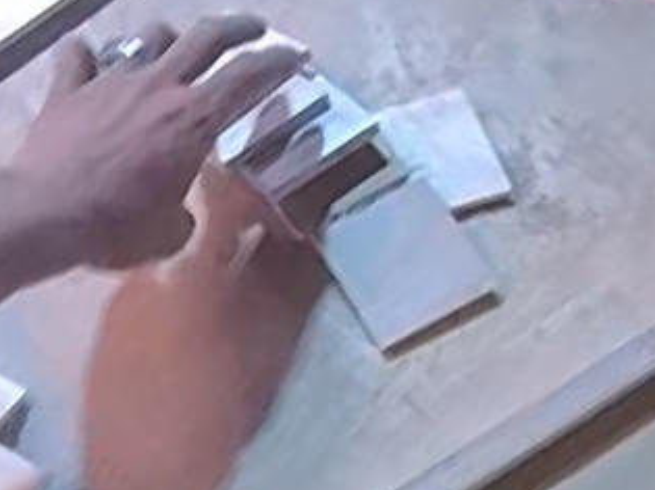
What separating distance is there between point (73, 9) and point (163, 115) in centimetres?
18.5

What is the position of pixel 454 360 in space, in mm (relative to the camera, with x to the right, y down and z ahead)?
(65, 60, 661)

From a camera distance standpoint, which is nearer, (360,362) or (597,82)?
(360,362)

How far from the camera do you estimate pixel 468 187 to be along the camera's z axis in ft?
2.298

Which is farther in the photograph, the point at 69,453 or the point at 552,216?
the point at 552,216

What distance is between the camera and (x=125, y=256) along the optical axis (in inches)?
22.75

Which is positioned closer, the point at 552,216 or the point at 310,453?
the point at 310,453

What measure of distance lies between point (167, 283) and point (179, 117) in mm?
125

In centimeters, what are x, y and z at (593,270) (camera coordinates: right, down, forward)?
(14.1, 1.4, 68.9)

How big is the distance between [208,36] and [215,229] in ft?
0.396

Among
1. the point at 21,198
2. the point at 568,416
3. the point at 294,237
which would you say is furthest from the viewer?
the point at 294,237

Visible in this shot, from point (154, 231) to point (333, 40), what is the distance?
19.9 cm

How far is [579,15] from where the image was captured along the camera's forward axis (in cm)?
76.4

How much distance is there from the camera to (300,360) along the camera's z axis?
0.651 m

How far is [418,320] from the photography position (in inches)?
26.03

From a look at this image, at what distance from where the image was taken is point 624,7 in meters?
0.767

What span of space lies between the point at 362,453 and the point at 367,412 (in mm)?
22

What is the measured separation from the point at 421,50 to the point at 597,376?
22.7cm

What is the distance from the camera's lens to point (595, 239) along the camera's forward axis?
0.697 m

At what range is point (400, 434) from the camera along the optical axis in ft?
2.088

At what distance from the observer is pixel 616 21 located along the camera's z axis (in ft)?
2.500

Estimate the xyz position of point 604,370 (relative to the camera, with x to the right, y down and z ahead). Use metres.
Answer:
(0.132, 0.061, 0.623)

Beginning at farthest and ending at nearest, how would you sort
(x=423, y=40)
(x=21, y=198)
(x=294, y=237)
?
(x=423, y=40), (x=294, y=237), (x=21, y=198)
